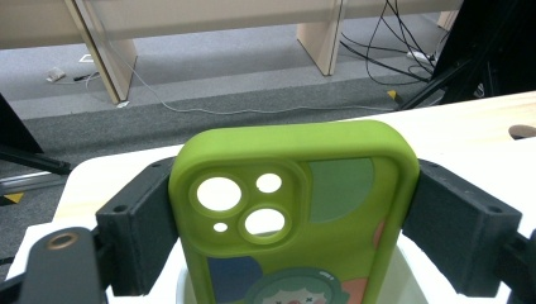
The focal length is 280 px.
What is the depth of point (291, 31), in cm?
215.4
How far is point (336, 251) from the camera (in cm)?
9.4
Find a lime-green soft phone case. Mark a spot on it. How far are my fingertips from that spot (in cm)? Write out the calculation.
Where the fingertips would meet: at (290, 170), depth ≈ 11.4 cm
Lime-green soft phone case: at (315, 180), depth ≈ 8.1 cm
Ahead = object depth - fingertip depth = 8.1 - 11.4 = -3.3 cm
Right of the fingertips ≈ 0.5 cm
Down from the fingertips ≈ 0.1 cm
Straight-line distance = √(ahead² + right² + down²) = √((-3.3)² + 0.5² + 0.1²) = 3.3 cm
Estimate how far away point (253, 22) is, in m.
1.379
